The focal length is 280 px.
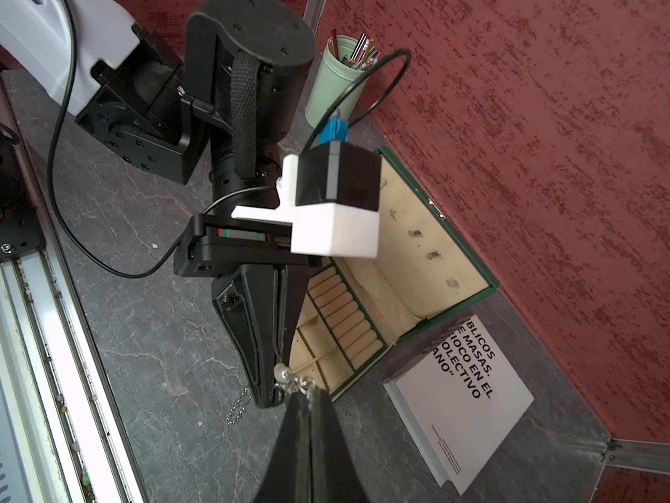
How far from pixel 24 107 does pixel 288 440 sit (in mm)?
689

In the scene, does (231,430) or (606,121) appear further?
(606,121)

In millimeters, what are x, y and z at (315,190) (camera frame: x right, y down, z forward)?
(-9, -25, 123)

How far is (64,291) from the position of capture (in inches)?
13.91

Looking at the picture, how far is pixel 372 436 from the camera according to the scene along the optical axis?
444mm

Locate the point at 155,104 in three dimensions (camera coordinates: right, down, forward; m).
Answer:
(-0.120, -0.092, 0.175)

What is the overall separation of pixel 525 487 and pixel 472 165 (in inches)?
21.97

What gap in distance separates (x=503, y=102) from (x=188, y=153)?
0.592 meters

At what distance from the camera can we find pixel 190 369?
1.249ft

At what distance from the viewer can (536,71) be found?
0.509 meters

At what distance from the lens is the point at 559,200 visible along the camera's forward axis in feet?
1.839

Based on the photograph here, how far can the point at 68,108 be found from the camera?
170mm

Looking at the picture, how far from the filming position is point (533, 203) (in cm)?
59.3

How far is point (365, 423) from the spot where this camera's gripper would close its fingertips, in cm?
40.7

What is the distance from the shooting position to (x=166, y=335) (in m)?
0.384

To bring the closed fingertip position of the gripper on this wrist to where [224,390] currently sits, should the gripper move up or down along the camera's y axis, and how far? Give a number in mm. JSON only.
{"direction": "down", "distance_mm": 134}

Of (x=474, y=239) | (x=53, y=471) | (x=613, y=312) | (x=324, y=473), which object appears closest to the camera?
(x=324, y=473)

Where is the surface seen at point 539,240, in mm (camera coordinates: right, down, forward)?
(408, -22, 613)

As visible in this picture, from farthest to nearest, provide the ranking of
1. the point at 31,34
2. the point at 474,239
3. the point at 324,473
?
the point at 474,239
the point at 31,34
the point at 324,473

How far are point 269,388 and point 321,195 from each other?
11.3cm

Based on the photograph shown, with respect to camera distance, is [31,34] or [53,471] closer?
[31,34]

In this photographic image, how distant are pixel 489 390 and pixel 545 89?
48.1 cm

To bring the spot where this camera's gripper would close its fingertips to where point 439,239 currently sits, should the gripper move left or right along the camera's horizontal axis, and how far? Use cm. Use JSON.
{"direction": "right", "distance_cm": 14.9}

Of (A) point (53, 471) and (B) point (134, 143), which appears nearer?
(B) point (134, 143)

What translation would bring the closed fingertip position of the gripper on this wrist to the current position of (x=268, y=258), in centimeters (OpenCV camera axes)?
(-3.3, -4.5, 7.7)

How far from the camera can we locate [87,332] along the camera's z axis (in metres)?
0.350

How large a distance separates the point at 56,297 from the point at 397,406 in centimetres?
52.4
